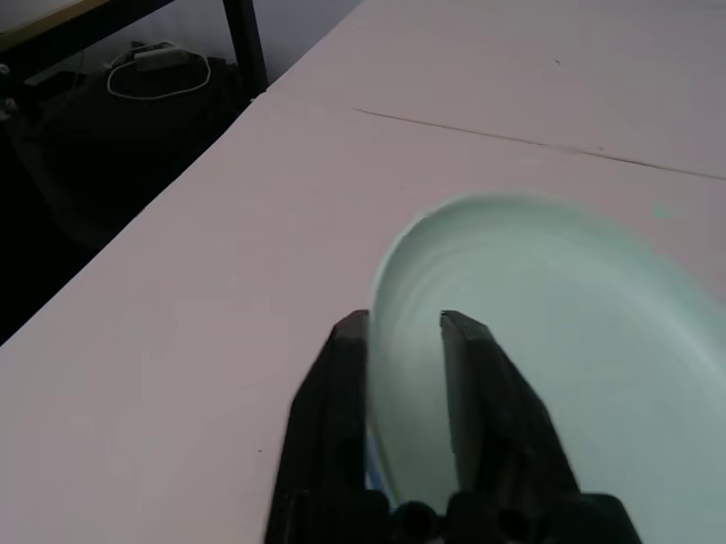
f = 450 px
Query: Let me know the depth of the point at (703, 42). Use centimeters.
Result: 46.9cm
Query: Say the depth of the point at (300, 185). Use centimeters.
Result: 34.8cm
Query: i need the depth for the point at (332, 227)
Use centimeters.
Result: 31.6cm
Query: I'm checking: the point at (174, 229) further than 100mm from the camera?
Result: yes
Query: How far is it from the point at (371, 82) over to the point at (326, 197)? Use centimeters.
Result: 18.1cm
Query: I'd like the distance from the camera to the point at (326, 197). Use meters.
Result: 0.337m
